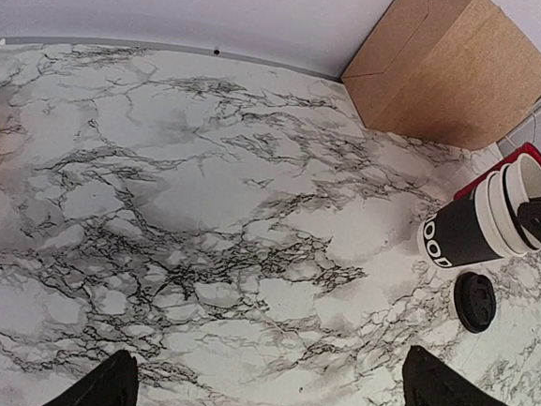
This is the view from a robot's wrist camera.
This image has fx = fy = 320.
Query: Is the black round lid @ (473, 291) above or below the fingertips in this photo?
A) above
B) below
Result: A
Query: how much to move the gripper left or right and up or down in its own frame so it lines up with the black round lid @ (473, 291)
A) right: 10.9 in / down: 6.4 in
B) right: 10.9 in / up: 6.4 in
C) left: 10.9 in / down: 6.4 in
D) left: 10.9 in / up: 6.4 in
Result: A
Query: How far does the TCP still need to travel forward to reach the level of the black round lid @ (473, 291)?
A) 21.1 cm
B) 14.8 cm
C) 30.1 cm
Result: A
